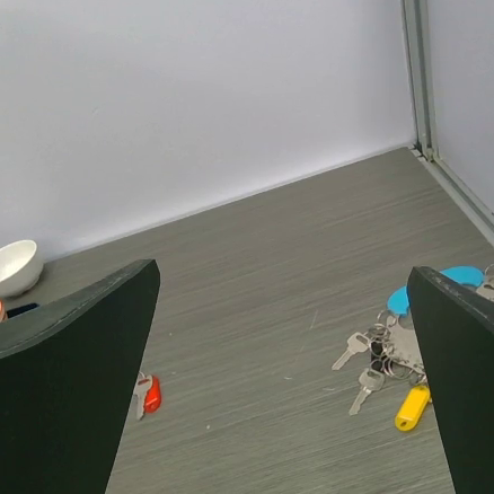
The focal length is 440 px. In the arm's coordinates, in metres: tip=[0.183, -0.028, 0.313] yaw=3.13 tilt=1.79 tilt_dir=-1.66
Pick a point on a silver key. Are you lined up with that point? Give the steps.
Silver key: pixel (358, 344)
Spot straight below the gripper: below the image
Offset right in the image: about -0.005 m
Offset up in the image: about 0.194 m
Image right, in the arm's axes = (cos(yaw), sin(yaw)) = (cos(3.13), sin(3.13)) = (-1.000, 0.012)
Image up, in the arm's axes = (-sin(yaw), cos(yaw)) = (-0.012, -1.000)
Move = offset right * image right + offset up * image up = -0.005 * (-1.000, 0.012) + 0.194 * (-0.012, -1.000) = (0.003, -0.194) m
New position = tip + move = (0.183, -0.028) + (0.003, -0.194) = (0.186, -0.222) m
Length of the move = sqrt(0.003^2 + (-0.194)^2) = 0.194 m
Lined up (within 0.02 m)? 0.194 >= 0.02, so no
